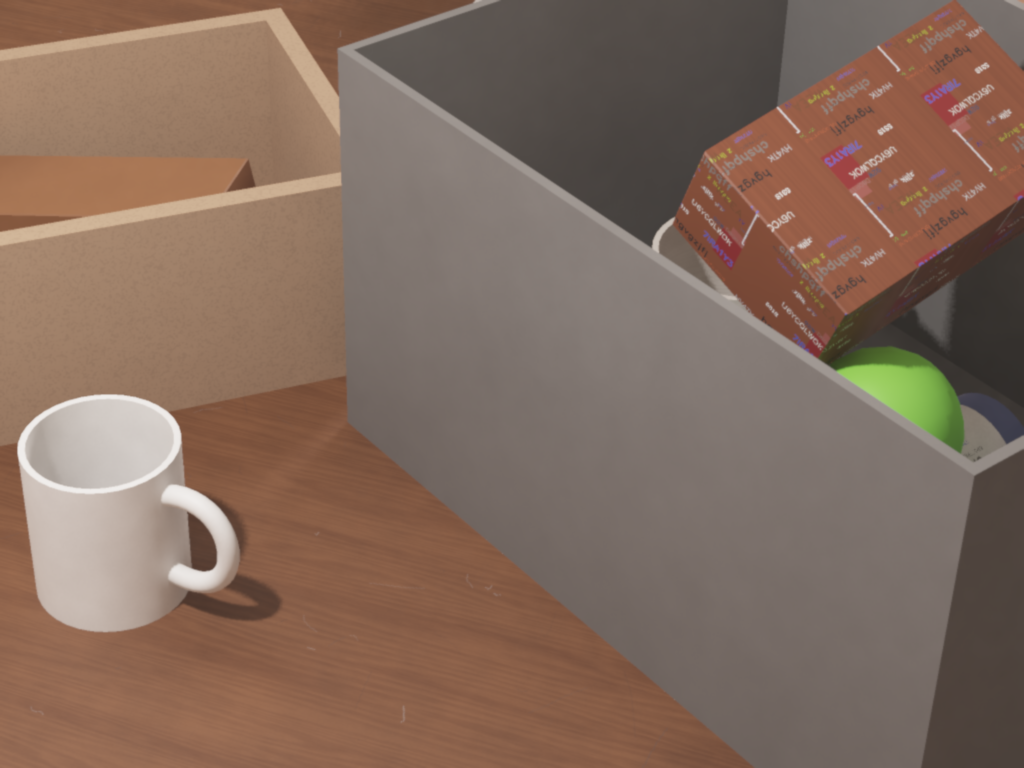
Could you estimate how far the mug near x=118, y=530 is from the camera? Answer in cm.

102

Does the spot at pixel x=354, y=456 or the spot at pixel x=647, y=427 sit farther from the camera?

spot at pixel x=354, y=456

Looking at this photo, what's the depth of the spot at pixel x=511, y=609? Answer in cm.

107

